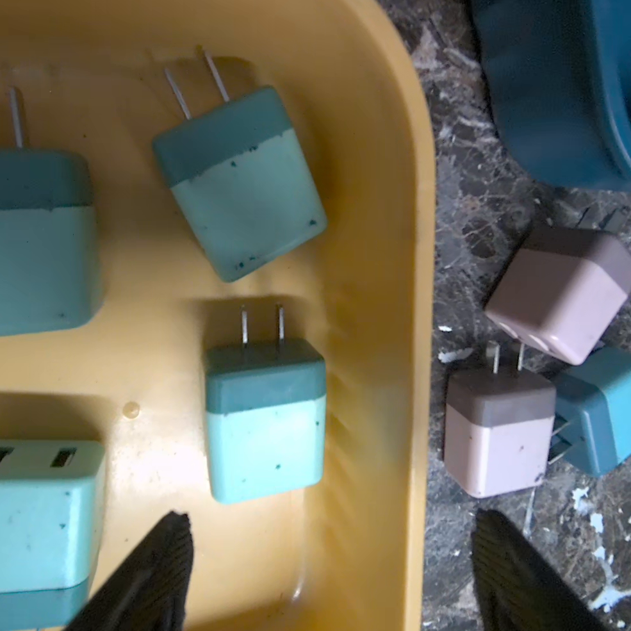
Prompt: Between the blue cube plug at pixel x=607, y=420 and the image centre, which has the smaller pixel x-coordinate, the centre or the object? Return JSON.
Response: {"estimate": "the centre"}

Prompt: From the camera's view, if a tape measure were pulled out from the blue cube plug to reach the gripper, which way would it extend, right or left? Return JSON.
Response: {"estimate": "left"}

